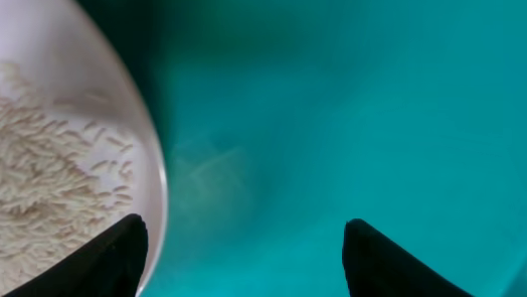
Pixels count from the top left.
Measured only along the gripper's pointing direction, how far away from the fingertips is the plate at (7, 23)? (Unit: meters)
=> Something like 0.030 meters.
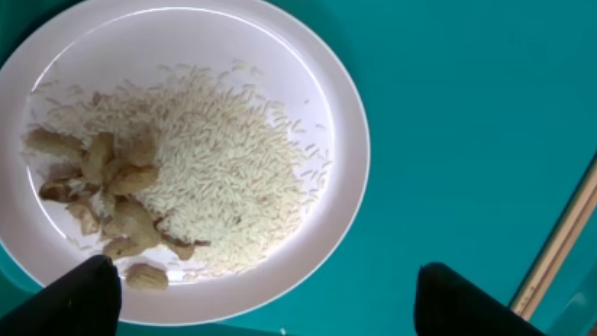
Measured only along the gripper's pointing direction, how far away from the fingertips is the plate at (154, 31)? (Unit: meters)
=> Something like 0.139 meters.
